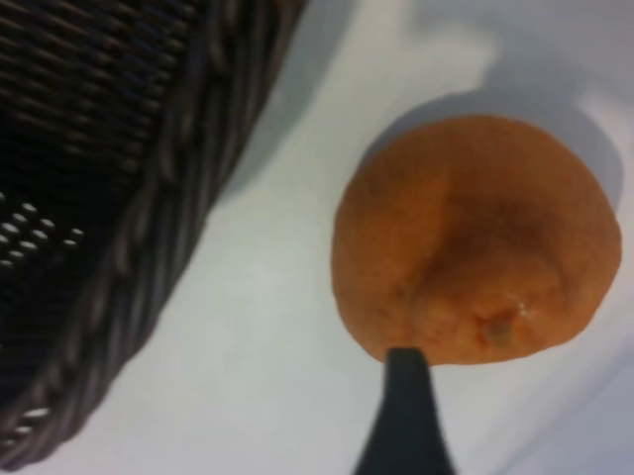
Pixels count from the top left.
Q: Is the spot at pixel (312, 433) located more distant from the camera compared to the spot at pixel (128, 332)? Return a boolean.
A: True
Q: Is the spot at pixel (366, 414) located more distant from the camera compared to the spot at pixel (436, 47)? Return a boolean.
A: True
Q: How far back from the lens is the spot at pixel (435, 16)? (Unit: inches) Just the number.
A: 5.7
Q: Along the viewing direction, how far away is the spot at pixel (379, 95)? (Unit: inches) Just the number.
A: 5.9
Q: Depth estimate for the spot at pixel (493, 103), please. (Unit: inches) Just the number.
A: 6.0
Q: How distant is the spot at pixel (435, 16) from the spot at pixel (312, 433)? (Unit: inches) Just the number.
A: 5.8
